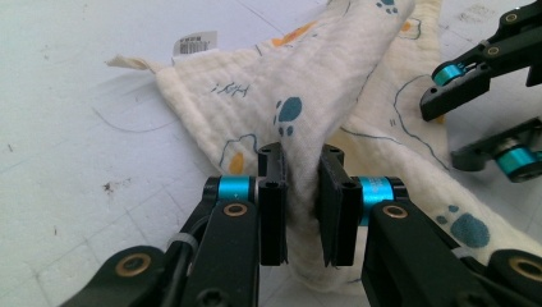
Which of the two, the spot at pixel (526, 58) or the spot at pixel (30, 59), is further from the camera? Answer: The spot at pixel (30, 59)
Can you tell how much farther the camera is from the white label at pixel (194, 44) than from the spot at pixel (433, 104)? Round it. Answer: 1 inch
So which is further, the spot at pixel (30, 256) or the spot at pixel (395, 82)? Answer: The spot at pixel (395, 82)
How far back from the lens is the spot at pixel (145, 210)? Round it. Answer: 5 inches
How far is the spot at pixel (148, 62) from where the picture was taken? Round it. Answer: 7 inches
The white label at pixel (194, 44) and the spot at pixel (526, 58): distance? Round it. Answer: 8 inches
